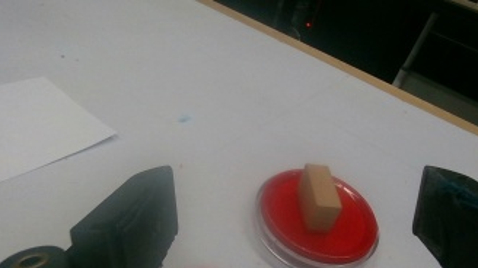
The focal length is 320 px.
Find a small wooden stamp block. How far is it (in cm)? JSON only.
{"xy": [319, 197], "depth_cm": 17.2}
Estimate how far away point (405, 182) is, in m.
0.273
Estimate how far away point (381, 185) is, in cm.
26.0
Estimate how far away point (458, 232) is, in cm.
7.9
